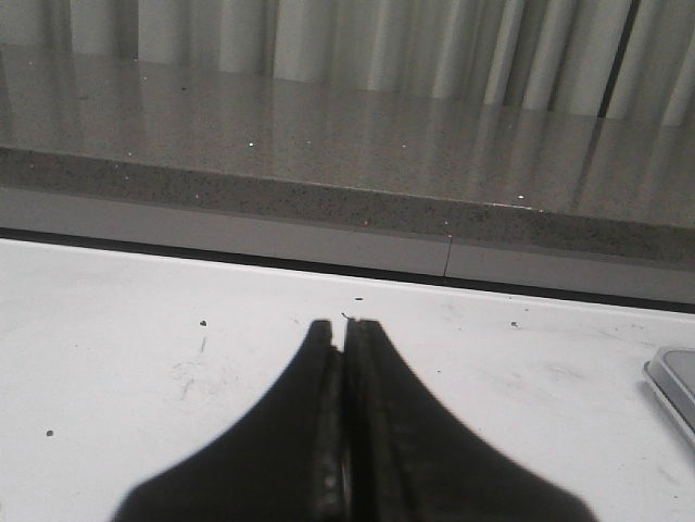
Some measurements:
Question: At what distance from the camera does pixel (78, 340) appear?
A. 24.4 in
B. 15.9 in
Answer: B.

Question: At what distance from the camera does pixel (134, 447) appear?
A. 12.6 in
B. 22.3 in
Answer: A.

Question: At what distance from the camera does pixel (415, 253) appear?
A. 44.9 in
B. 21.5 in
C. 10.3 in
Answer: B.

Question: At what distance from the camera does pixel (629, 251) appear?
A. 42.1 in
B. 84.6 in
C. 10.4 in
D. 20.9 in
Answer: D.

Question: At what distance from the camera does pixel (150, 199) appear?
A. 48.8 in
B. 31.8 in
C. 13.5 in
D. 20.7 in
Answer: D.

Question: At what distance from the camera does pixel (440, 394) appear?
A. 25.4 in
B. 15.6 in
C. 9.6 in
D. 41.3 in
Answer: B.

